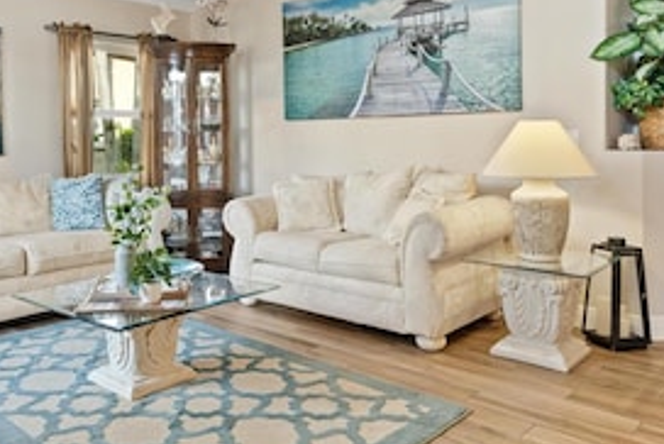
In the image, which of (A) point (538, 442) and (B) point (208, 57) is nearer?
(A) point (538, 442)

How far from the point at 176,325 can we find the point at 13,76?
2874 mm

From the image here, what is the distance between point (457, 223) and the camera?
370cm

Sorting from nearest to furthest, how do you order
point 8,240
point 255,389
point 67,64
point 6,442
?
point 6,442, point 255,389, point 8,240, point 67,64

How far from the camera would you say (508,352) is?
3650mm

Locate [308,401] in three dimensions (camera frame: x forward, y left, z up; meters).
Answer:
(2.99, 0.13, -0.77)

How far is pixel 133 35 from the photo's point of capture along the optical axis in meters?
5.52

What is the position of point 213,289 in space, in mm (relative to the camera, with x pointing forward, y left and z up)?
(3323, 622, -324)

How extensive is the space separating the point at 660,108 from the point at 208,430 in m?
3.02

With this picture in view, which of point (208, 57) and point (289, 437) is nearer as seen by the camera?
point (289, 437)

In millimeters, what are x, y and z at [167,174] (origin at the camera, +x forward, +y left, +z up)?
(5508, 1452, 428)

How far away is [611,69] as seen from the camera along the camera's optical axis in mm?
4062

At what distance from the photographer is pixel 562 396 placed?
3176 millimetres

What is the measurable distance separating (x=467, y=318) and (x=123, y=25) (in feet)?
12.4

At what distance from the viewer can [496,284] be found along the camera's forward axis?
4.23 metres

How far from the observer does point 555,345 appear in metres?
3.57

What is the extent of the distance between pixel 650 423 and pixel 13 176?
14.4ft

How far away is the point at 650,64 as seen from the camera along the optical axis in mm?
3886

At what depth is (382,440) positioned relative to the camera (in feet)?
8.74

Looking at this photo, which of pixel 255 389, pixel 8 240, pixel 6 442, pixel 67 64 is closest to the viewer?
pixel 6 442

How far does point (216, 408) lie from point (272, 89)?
11.1ft

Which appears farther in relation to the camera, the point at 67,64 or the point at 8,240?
the point at 67,64

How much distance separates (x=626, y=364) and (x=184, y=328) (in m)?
2.37
